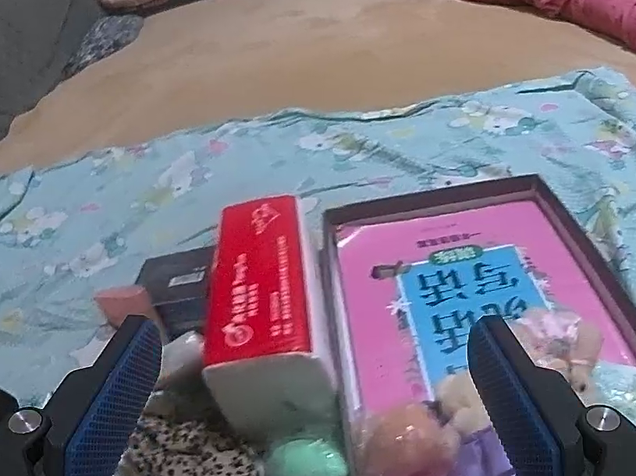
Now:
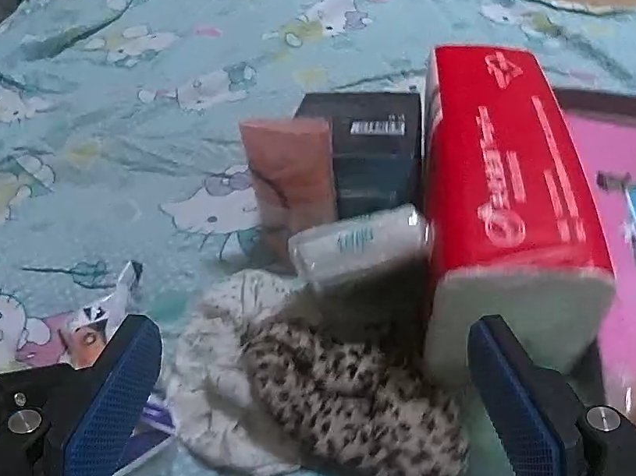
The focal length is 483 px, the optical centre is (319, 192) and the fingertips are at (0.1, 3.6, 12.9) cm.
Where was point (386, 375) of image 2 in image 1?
[206, 437]
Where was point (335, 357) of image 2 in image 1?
[175, 431]
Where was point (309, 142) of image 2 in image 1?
[135, 301]
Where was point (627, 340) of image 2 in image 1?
[386, 389]
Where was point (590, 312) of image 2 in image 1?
[316, 378]
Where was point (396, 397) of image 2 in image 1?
[214, 450]
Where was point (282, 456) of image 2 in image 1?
out of view
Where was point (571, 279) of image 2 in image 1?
[278, 361]
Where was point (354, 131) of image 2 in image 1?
[171, 284]
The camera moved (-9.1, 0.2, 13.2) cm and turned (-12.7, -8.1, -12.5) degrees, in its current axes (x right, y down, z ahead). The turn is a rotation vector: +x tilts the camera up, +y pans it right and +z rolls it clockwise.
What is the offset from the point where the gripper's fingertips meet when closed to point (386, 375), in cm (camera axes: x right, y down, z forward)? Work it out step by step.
Same point in image 1: (206, 437)
Lens distortion: too large to triangulate
Depth by eye ≈ 20.5 cm
Right of the camera ≈ 3.0 cm
Down from the camera ≈ 8.3 cm
From the fingertips = (right, down, depth) − fingertips = (3.0, 8.3, 20.5) − (0.1, 3.6, 12.9) = (2.9, 4.7, 7.6) cm
Would the fingertips close on that exact spot? no
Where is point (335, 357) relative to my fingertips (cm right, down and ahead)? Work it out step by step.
Same point in image 1: (175, 431)
Lens distortion: too large to triangulate
Depth by eye ≈ 21.3 cm
Right of the camera ≈ 0.8 cm
Down from the camera ≈ 7.6 cm
From the fingertips = (right, down, depth) − fingertips = (0.8, 7.6, 21.3) − (0.1, 3.6, 12.9) = (0.7, 4.0, 8.4) cm
Would the fingertips close on that exact spot? no
